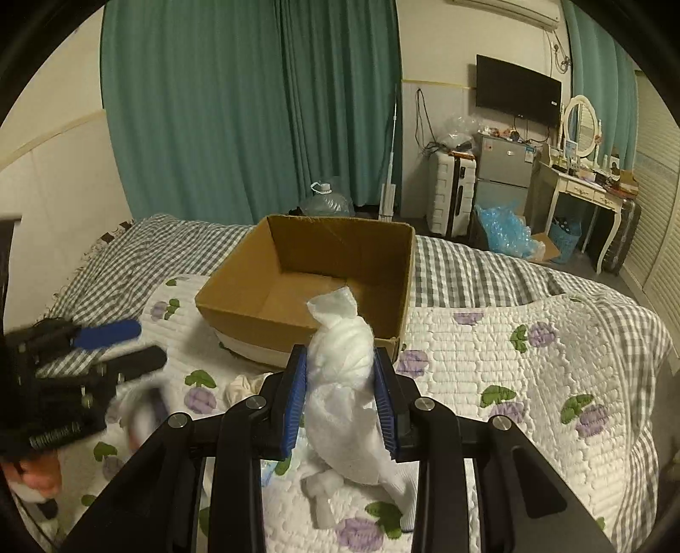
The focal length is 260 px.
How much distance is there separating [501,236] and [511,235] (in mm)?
58

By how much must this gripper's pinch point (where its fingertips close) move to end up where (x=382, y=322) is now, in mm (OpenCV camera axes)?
(58, 13, 213)

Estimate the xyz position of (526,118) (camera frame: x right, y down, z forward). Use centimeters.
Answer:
(138.6, -122.7, 124.7)

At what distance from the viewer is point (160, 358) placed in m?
0.13

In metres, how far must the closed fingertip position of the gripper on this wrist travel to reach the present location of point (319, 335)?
0.02

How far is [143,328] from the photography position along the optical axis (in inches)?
14.33

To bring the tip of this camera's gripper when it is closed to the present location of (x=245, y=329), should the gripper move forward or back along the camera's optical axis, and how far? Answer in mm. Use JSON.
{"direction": "forward", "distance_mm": 119}

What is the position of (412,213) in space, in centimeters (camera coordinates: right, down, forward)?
(62.7, -60.2, 208.7)

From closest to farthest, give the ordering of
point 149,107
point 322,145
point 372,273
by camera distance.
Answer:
1. point 372,273
2. point 149,107
3. point 322,145

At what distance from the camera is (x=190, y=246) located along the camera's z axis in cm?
55.1

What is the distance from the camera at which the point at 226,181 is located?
1314 millimetres

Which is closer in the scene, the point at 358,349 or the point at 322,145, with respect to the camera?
the point at 358,349

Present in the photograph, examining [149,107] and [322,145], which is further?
[322,145]

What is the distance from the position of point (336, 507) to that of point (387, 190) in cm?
202.2

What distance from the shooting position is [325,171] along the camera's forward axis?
2.09 meters

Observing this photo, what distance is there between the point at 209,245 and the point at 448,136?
1.58 m

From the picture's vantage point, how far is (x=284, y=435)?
0.07 meters

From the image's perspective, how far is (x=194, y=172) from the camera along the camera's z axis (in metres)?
1.07

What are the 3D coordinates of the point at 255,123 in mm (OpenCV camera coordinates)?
(-546, -1055, 1422)

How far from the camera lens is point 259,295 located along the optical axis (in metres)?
0.38

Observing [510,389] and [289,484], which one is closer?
[289,484]

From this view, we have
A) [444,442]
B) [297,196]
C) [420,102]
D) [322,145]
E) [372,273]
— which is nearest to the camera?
[444,442]

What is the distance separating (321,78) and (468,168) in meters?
1.32

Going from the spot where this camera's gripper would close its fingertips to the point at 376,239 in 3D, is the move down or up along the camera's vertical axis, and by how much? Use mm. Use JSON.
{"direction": "up", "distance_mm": 98}

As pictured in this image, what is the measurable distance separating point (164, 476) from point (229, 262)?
11.28 inches

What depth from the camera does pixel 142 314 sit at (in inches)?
15.16

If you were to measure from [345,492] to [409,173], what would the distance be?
208.9cm
